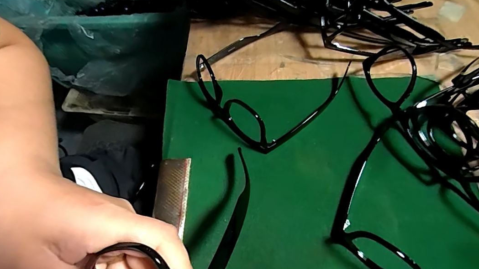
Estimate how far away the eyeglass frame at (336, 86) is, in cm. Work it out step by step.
Endpoints: (350, 61), (265, 153)
True size ≈ 15.2 cm
Apparent size = √((350 - 265)² + (153 - 61)²) = 125 px
Focal length ≈ 260 px
Distance = focal length × true size / apparent size = 260 × 15.2 / 125 = 31.6 cm
